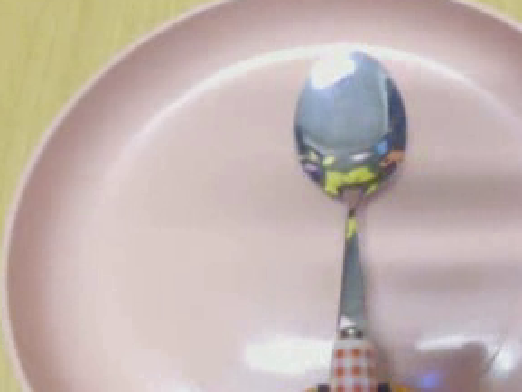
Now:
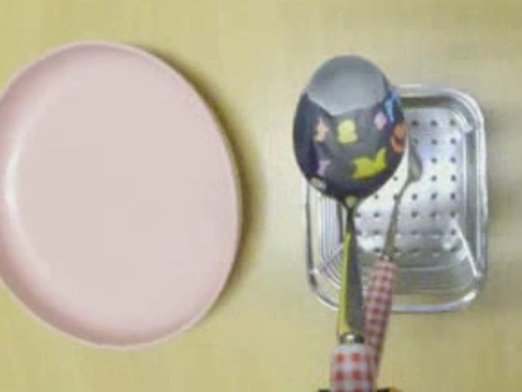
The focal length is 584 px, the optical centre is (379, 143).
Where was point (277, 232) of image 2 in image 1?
out of view
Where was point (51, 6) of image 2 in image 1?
out of view
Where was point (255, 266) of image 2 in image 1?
out of view
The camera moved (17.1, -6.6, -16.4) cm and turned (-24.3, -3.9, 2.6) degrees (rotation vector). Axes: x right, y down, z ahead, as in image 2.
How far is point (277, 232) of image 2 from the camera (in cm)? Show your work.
Match in image 1: out of view, so can't triangulate
Depth by eye ≈ 32.8 cm
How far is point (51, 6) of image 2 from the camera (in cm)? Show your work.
Match in image 1: out of view, so can't triangulate
Depth by eye ≈ 34.7 cm
